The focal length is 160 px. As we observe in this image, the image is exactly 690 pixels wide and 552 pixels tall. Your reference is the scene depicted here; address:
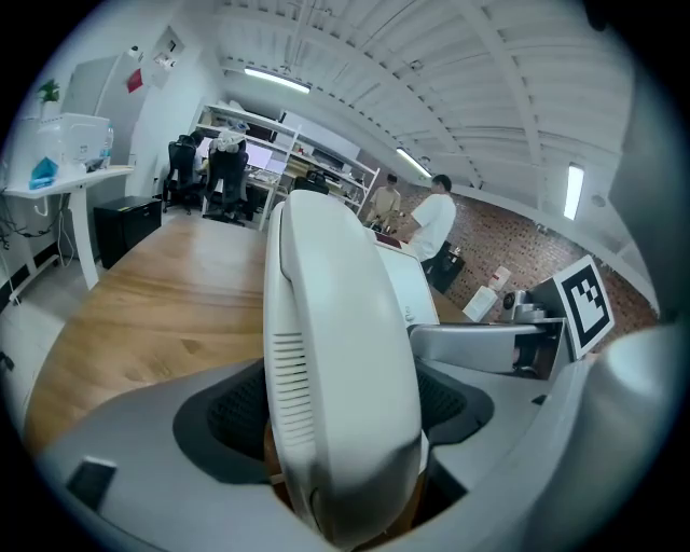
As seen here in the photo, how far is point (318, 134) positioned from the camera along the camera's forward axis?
4045 millimetres

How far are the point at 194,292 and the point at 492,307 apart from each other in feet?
11.57

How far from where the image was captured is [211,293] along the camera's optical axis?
6.83 inches

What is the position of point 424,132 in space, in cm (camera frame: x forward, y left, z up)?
(227.2, -149.9, 263.3)

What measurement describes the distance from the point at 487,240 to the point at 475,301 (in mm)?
1309

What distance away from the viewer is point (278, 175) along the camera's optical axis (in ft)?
7.44

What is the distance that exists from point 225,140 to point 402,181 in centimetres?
487.1

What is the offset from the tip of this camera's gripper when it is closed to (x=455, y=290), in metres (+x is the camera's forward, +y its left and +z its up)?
(2.891, -2.329, -0.313)

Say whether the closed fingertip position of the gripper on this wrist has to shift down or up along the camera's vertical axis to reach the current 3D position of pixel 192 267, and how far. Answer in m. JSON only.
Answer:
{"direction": "up", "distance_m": 0.061}

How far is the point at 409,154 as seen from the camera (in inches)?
111.54

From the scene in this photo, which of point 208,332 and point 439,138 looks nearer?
point 208,332

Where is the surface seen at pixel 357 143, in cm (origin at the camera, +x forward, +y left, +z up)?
(329.1, -32.8, 310.7)

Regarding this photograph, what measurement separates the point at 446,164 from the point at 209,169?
430.4 centimetres

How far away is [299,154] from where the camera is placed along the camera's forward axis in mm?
2620

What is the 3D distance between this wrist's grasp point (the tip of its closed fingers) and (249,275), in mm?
212

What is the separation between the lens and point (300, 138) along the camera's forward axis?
269.3cm

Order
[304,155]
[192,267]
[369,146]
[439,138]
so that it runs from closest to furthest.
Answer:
[192,267] < [439,138] < [304,155] < [369,146]

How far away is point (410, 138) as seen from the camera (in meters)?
2.73

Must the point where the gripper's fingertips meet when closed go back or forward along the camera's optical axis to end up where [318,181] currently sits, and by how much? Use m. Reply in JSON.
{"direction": "forward", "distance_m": 1.867}

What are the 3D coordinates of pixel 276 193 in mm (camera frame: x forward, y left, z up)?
(2777, 1274, 1513)

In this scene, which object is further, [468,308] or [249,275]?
[468,308]

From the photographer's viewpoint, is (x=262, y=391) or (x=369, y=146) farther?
(x=369, y=146)

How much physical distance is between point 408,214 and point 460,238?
1.78 metres

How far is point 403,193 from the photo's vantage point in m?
4.63

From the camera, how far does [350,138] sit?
3.16 m

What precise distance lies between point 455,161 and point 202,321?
13.656 feet

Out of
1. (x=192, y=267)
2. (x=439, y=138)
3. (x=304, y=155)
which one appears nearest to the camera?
(x=192, y=267)
